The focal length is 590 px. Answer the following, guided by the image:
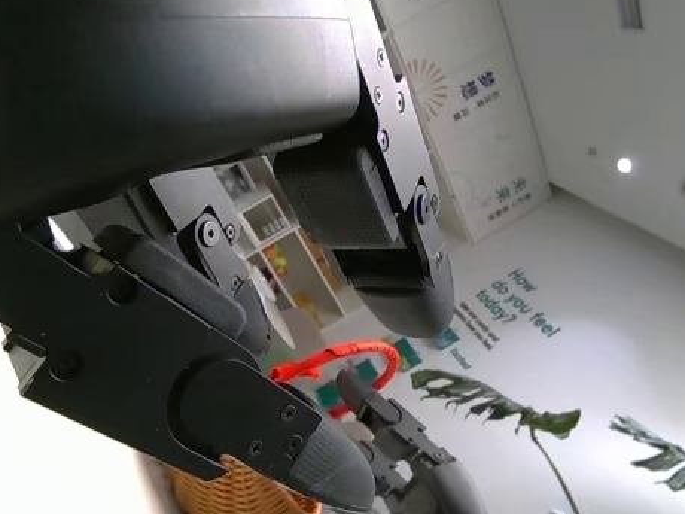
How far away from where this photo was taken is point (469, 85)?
3.932 metres

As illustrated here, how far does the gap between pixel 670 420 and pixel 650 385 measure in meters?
0.221

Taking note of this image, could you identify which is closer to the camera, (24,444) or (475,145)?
(24,444)

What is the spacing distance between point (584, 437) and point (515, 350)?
696mm

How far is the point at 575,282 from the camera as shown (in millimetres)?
3574

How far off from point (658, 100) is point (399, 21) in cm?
160.1

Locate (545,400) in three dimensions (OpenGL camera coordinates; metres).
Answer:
(1.065, -0.751, -3.045)

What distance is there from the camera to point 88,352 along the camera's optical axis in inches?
3.40

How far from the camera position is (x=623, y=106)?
3.181m

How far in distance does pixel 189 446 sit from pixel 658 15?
314.9 centimetres

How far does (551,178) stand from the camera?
14.088 feet

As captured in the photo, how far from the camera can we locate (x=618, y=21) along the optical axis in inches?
114.08

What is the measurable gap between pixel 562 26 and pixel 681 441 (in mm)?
2266

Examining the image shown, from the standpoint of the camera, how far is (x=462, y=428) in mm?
3153

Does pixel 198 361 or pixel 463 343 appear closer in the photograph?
pixel 198 361

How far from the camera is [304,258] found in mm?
4378

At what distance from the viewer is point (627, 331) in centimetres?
312.2

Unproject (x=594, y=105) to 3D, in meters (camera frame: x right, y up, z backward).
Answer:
(1.457, 0.878, -3.391)

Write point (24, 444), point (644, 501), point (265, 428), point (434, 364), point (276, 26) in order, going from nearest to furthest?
point (276, 26)
point (265, 428)
point (24, 444)
point (644, 501)
point (434, 364)

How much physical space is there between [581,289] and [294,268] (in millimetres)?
2002

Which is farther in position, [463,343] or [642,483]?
[463,343]

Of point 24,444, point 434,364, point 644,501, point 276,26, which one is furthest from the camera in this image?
point 434,364

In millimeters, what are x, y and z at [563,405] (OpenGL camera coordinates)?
(1134, -765, -2973)
